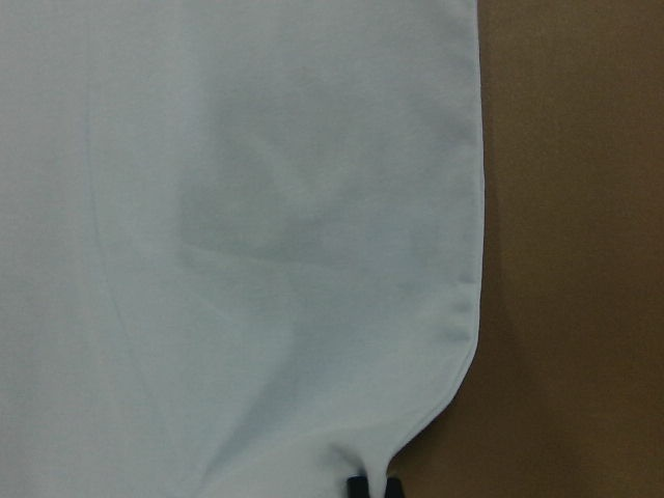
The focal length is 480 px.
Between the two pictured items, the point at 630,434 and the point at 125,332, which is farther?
the point at 125,332

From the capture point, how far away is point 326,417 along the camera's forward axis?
0.678 feet

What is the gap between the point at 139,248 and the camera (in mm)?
237

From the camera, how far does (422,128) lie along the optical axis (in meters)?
0.215

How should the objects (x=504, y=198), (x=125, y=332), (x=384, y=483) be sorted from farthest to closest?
(x=125, y=332) > (x=504, y=198) > (x=384, y=483)

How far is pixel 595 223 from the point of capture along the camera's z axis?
7.82 inches

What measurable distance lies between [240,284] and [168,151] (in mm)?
76

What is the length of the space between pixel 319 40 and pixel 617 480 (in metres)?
0.229

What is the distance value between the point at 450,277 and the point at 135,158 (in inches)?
6.48

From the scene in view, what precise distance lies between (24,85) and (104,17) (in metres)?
0.058

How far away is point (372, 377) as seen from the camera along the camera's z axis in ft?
0.686

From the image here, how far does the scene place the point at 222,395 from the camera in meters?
0.223

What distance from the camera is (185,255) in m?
0.233

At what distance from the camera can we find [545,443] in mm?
196

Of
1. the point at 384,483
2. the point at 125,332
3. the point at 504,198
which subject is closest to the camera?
the point at 384,483

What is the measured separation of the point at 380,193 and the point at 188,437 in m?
0.145

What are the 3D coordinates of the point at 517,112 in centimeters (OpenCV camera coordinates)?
(8.0, -5.9, 20.8)

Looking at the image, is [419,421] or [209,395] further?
[209,395]

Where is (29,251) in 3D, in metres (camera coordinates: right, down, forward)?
(-0.159, 0.002, 0.250)

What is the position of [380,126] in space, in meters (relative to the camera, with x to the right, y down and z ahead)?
(0.021, -0.055, 0.219)

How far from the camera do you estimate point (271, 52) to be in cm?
23.1

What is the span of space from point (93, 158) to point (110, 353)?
9.9 cm
